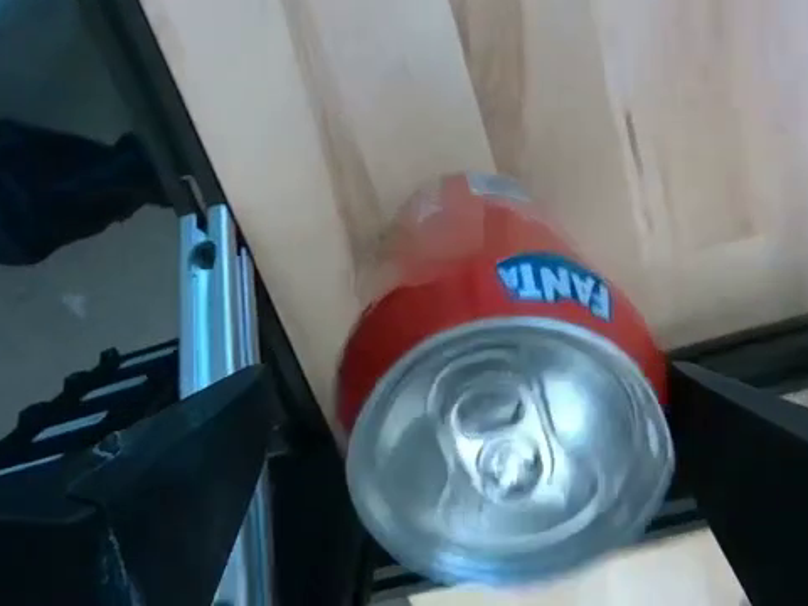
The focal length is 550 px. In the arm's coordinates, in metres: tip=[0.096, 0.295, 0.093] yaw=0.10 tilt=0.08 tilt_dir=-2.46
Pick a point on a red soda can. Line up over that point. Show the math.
Red soda can: at (505, 419)
Going straight down, the gripper lands at: (478, 395)
Gap right in the picture: about 0.004 m
Gap up in the picture: about 0.008 m (measured in the arm's xy plane; from this camera angle, the point appears below the landing spot)
Picture right, in the arm's axes = (cos(yaw), sin(yaw)) = (cos(0.10), sin(0.10)) = (0.995, 0.100)
Picture up, in the arm's axes = (-sin(yaw), cos(yaw)) = (-0.100, 0.995)
Move = gap right * picture right + gap up * picture up = 0.004 * (0.995, 0.100) + 0.008 * (-0.100, 0.995) = (0.003, 0.008) m
New position = tip + move = (0.096, 0.295) + (0.003, 0.008) = (0.099, 0.303) m
Distance to move = sqrt(0.003^2 + 0.008^2) = 0.009 m
Lined up already (within 0.02 m)? 0.009 < 0.02, so yes
